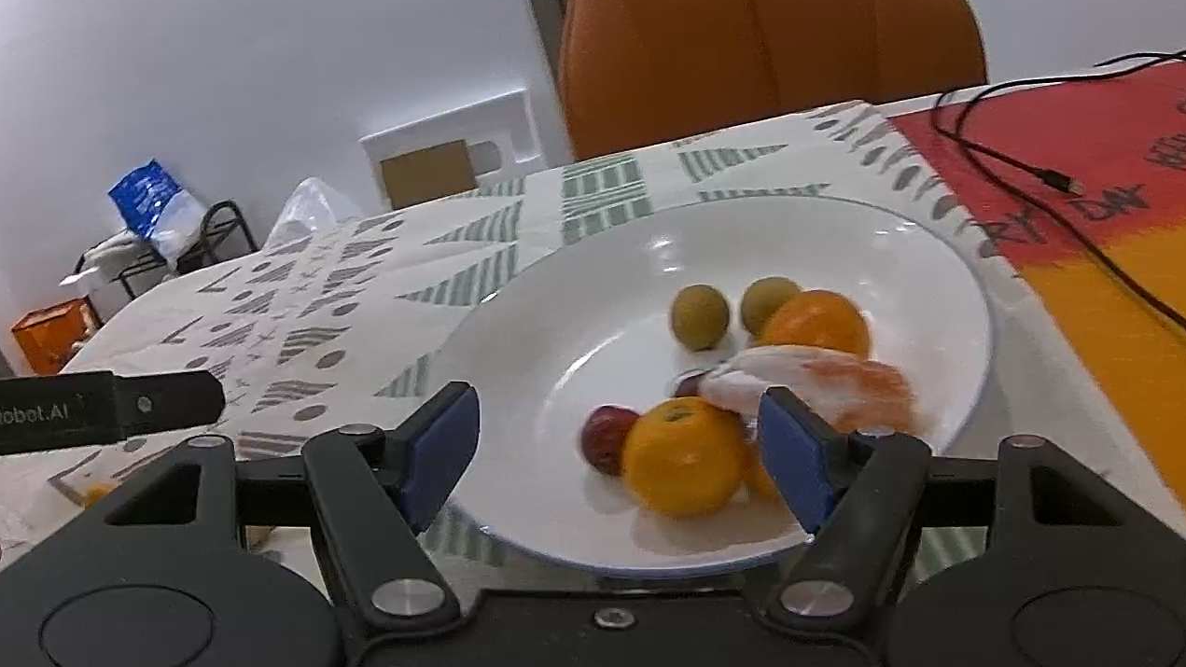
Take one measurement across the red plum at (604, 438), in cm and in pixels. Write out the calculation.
Real span ≈ 2.3 cm
Edge pixels: (593, 468), (617, 405)
Span in the image = sqrt((617 - 593)^2 + (468 - 405)^2) = 67 px
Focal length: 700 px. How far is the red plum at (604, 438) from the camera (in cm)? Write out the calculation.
Distance = focal length * real span / span in the image = 700 * 2.3 / 67 = 24.0 cm
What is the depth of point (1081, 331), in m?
0.235
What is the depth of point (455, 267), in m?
0.417
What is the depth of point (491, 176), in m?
1.771
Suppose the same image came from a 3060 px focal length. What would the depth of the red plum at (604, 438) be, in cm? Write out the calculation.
Distance = focal length * real span / span in the image = 3060 * 2.3 / 67 = 105.0 cm
